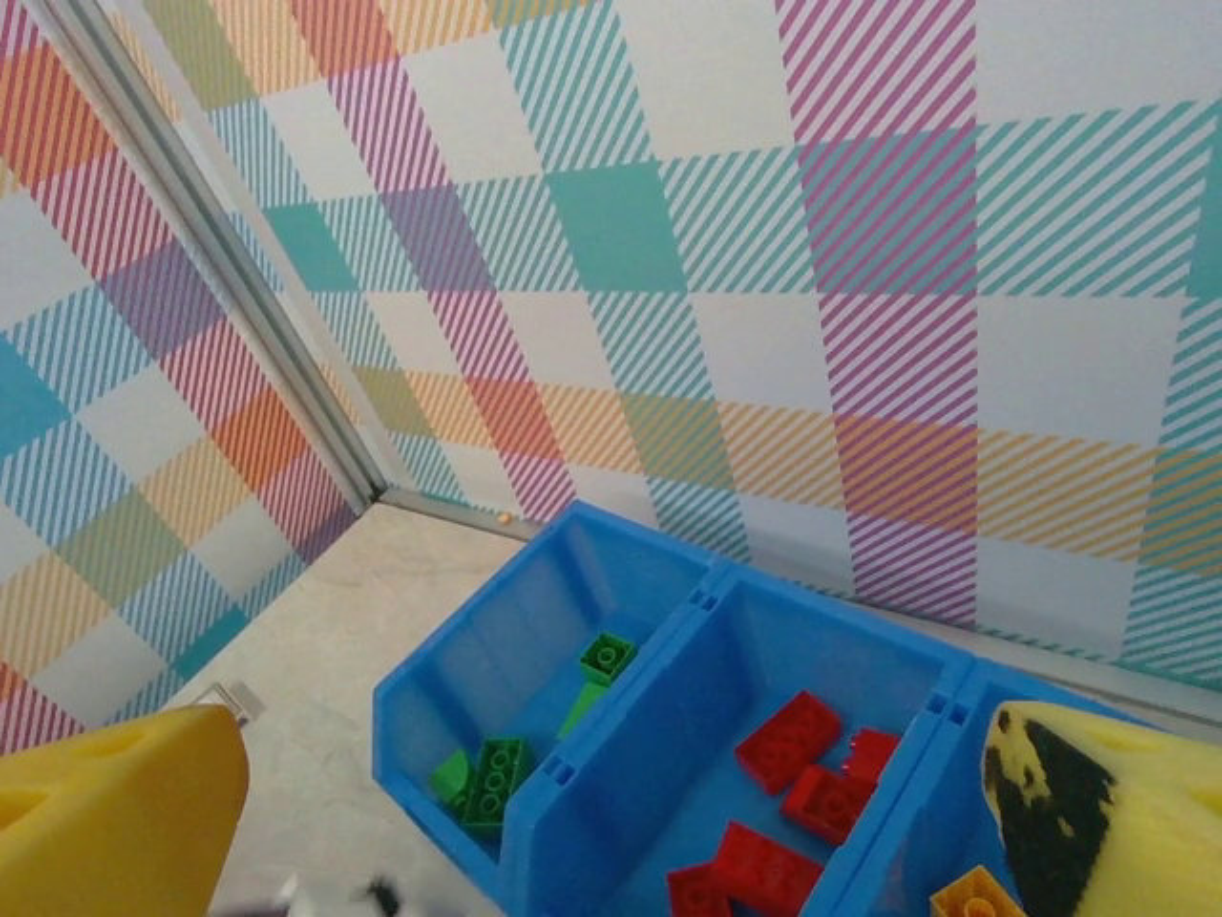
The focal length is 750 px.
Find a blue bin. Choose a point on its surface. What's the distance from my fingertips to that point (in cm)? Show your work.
Where the fingertips would meet: pixel (614, 744), depth: about 9.3 cm
Blue bin: pixel (631, 803), depth: about 44.2 cm
Forward = object depth - fingertip depth = 44.2 - 9.3 = 34.9 cm
Right of the fingertips: about 1.6 cm
Down from the fingertips: about 16.7 cm
Straight-line distance = sqrt(forward^2 + right^2 + down^2) = sqrt(34.9^2 + 1.6^2 + 16.7^2) = 38.7 cm
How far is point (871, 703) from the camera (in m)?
0.45
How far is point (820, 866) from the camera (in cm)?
41.2
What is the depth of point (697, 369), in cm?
53.5
